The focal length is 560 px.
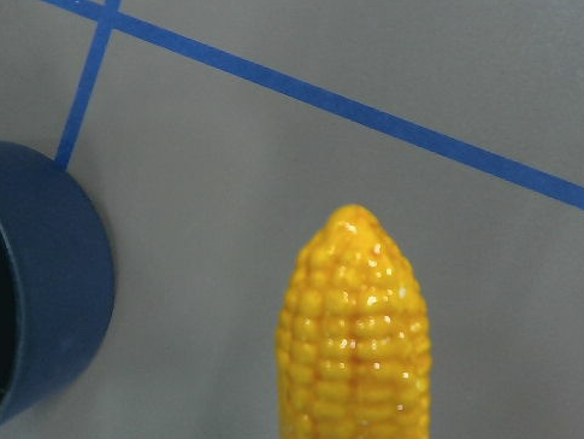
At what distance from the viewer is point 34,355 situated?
0.859 feet

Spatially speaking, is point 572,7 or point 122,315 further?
point 122,315

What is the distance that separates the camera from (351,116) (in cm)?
29.0

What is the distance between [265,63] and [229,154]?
0.054 metres

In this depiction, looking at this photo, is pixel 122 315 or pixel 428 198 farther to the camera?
pixel 122 315

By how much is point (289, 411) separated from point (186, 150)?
0.192 metres

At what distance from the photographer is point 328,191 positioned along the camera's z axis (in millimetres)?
297

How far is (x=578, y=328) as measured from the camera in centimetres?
27.2

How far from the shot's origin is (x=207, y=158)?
1.025 ft

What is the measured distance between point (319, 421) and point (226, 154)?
0.187 m

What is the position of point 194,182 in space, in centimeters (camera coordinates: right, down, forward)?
(-5.5, -2.1, 31.6)

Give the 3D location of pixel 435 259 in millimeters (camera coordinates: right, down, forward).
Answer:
(74, 21, 286)

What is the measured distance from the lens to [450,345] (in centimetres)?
28.8

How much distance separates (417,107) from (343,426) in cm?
18.0

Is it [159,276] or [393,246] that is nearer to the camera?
[393,246]

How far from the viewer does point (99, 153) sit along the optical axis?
330mm

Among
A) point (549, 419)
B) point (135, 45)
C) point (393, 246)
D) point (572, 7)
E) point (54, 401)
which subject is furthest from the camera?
point (54, 401)

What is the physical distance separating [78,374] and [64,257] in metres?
0.090

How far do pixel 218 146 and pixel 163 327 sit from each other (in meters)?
0.111

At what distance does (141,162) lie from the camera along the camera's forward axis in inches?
12.72

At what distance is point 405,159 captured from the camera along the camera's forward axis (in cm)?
28.5

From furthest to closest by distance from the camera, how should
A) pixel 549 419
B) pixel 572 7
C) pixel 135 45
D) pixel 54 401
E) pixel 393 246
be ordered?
pixel 54 401 > pixel 135 45 > pixel 549 419 > pixel 572 7 > pixel 393 246

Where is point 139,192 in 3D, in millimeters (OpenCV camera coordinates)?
(-89, -16, 325)
